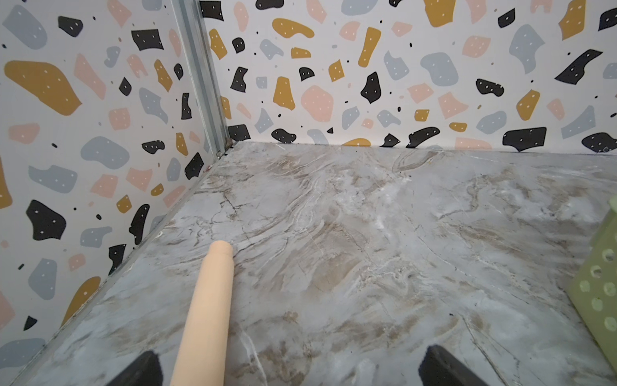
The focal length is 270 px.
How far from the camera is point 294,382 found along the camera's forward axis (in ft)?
0.60

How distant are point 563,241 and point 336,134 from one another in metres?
0.34

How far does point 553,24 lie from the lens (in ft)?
1.26

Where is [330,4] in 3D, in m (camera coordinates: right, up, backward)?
(0.029, 0.256, -0.415)

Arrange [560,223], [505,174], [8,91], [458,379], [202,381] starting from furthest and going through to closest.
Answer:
[505,174] > [560,223] > [8,91] > [202,381] > [458,379]

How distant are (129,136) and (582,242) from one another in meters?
0.54

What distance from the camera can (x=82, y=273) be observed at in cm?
29.9

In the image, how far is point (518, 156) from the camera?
1.372 ft

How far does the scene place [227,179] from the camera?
413 mm

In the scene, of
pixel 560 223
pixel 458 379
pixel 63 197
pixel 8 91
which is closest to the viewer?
pixel 458 379

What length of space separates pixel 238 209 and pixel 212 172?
0.372ft

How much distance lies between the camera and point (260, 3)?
1.407 feet

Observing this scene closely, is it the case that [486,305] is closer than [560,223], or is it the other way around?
[486,305]

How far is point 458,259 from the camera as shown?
0.27 meters

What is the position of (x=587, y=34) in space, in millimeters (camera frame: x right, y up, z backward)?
(356, 189, -385)

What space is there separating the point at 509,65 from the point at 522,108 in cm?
6.8

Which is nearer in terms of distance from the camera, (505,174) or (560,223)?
(560,223)

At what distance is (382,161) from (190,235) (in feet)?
0.97

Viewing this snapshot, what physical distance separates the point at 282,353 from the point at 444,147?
430 millimetres

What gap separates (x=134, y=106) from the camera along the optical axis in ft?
1.19

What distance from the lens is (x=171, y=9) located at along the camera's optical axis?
0.42 meters

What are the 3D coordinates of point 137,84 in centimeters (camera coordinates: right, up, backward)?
(-23.9, 14.0, -36.7)
